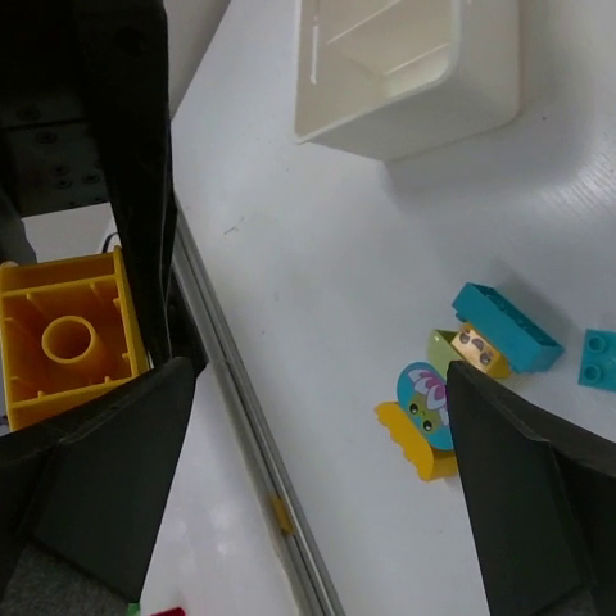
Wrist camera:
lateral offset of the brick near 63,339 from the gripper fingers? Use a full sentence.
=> The TCP must translate sideways to align with the brick near 63,339, by 69 mm left.
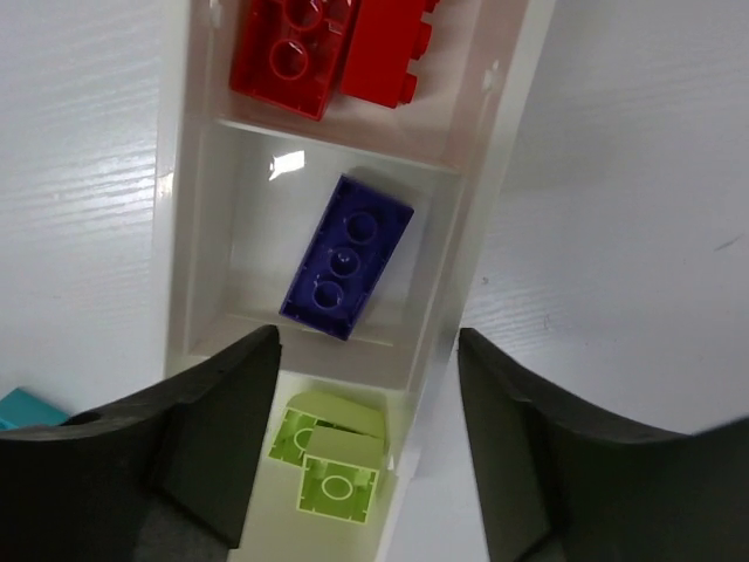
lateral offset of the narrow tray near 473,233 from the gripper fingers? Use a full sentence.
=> The TCP must translate sideways to align with the narrow tray near 473,233, by 33 mm right.
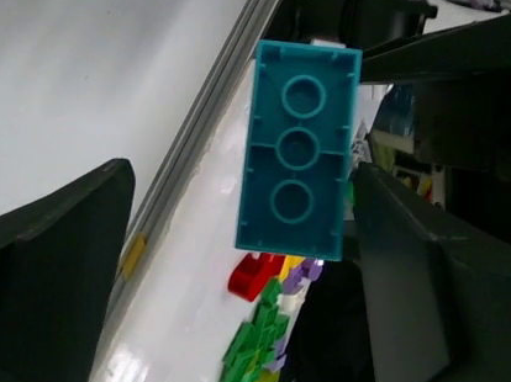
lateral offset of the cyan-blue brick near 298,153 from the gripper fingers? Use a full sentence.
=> The TCP must translate sideways to align with the cyan-blue brick near 298,153, by 20 mm right.
